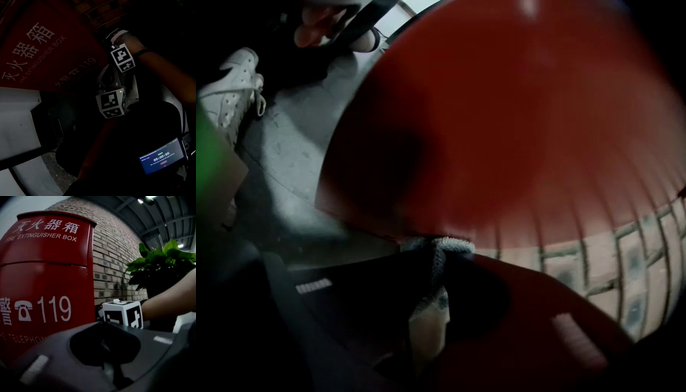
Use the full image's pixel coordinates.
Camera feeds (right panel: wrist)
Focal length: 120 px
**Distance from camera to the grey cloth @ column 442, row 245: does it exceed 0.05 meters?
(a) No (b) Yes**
(b)

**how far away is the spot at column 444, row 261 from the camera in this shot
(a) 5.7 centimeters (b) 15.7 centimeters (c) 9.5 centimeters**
(c)

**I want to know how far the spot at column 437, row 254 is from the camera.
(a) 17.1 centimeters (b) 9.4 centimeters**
(b)

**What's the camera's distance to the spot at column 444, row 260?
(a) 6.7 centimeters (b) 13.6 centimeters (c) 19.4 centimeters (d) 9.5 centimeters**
(d)

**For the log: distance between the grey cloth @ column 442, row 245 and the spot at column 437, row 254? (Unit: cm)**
0.9 centimeters

